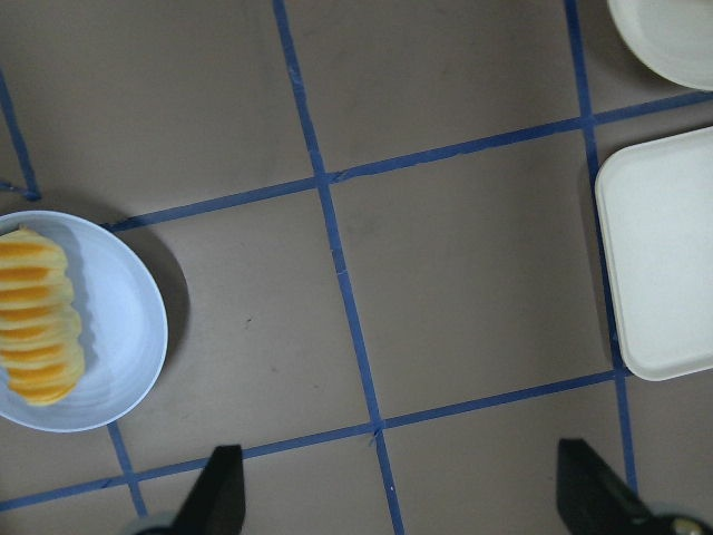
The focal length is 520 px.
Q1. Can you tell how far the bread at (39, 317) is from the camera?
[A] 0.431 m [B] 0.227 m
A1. A

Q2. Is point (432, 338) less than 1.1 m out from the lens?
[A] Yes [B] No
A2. A

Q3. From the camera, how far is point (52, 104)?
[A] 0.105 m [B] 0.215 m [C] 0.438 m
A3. C

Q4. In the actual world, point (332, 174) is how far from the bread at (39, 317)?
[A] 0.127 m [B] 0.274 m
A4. B

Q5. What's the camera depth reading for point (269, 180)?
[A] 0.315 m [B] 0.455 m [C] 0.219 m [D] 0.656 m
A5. B

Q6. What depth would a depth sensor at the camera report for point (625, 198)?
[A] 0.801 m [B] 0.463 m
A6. B

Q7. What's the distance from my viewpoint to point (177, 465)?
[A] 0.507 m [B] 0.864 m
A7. A

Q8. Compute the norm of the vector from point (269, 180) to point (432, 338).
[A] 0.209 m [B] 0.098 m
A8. A

